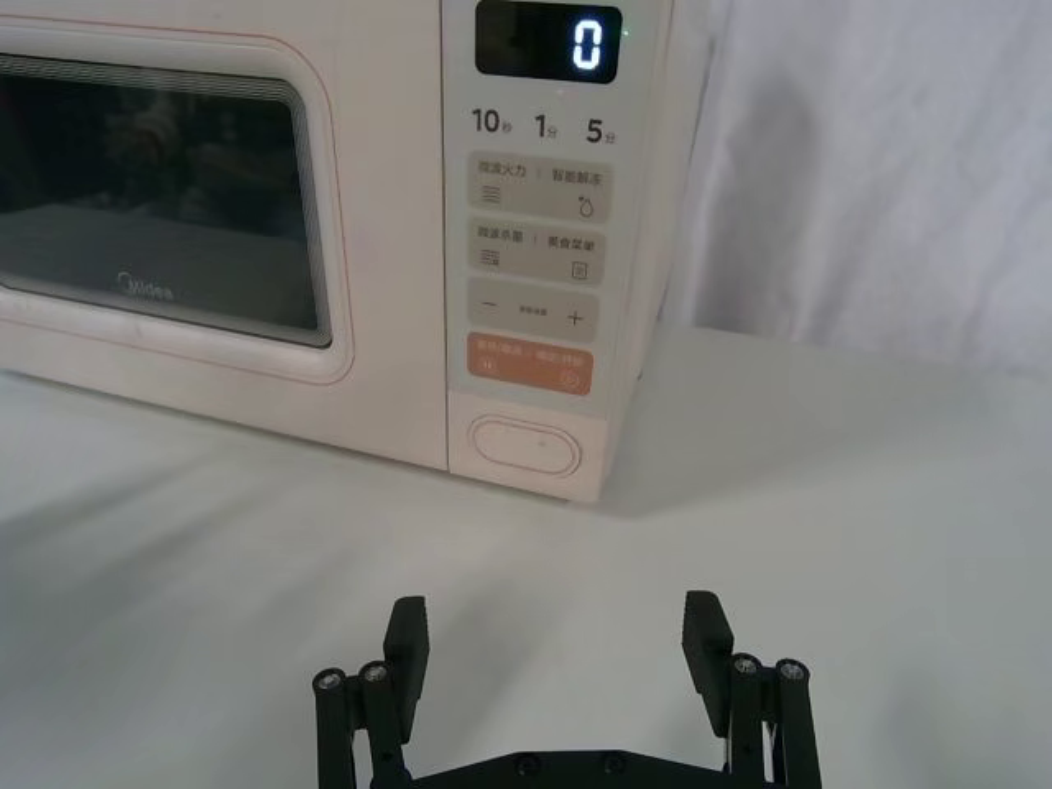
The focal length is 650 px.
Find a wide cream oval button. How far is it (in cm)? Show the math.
Pixel: (526, 444)
Edge pixels: (470, 434), (581, 456)
Apparent size = √((581 - 470)² + (456 - 434)²) = 113 px
True size ≈ 5.7 cm
Depth = focal length × true size / apparent size = 650 × 5.7 / 113 = 32.8 cm
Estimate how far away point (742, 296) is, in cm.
59.9
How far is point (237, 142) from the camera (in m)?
0.286
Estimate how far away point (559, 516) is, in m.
0.339
